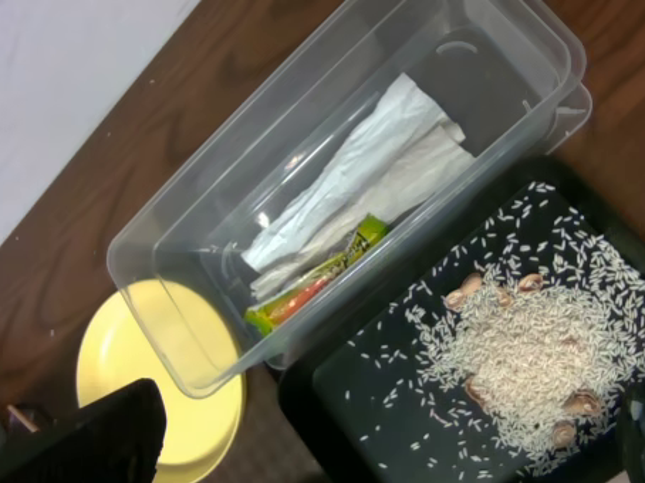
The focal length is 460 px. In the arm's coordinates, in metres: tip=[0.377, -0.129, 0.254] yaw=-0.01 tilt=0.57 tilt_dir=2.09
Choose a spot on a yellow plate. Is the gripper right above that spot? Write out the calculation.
Yellow plate: pixel (120, 360)
Going straight down, the gripper lands at: (495, 321)
Offset right in the picture ≈ -0.357 m
Offset up in the picture ≈ -0.049 m
Picture right, in the arm's axes = (cos(yaw), sin(yaw)) = (cos(-0.01), sin(-0.01)) = (1.000, -0.010)
Picture up, in the arm's axes = (-sin(yaw), cos(yaw)) = (0.010, 1.000)
Move = offset right × picture right + offset up × picture up = -0.357 × (1.000, -0.010) + (-0.049) × (0.010, 1.000) = (-0.357, -0.045) m
New position = tip + move = (0.377, -0.129) + (-0.357, -0.045) = (0.020, -0.174) m
Distance to move = √((-0.357)² + (-0.045)²) = 0.360 m
Lined up (within 0.02 m)? 0.360 ≥ 0.02, so no
